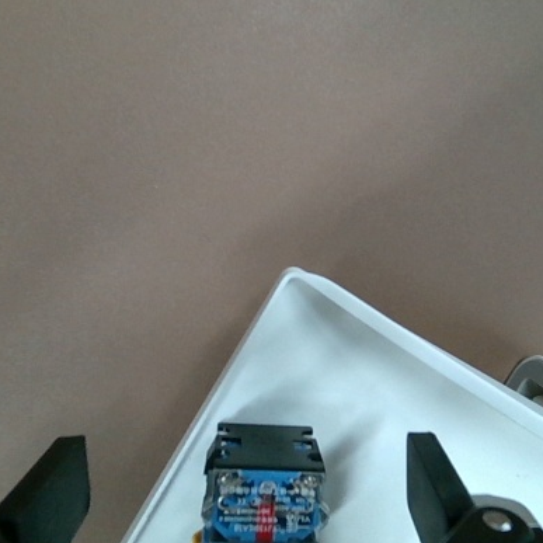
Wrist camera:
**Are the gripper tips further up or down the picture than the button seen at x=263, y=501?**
up

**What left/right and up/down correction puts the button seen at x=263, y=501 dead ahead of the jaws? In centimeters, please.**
right: 0.5, down: 1.9

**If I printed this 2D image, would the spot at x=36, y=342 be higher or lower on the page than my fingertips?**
higher

